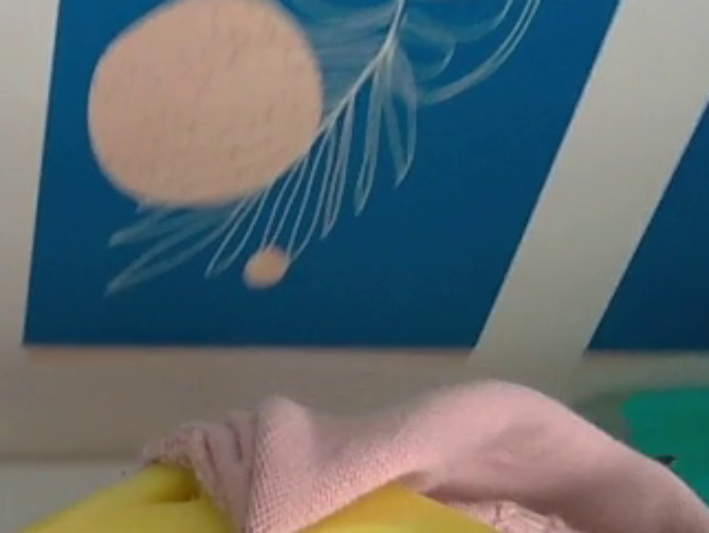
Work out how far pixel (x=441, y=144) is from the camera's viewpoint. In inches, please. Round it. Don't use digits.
Twenty-seven inches

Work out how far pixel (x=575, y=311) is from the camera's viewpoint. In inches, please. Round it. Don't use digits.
Thirty-four inches

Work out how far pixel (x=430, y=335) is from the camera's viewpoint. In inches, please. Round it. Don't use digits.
Thirty-two inches

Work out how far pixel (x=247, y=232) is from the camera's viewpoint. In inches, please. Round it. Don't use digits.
Twenty-seven inches

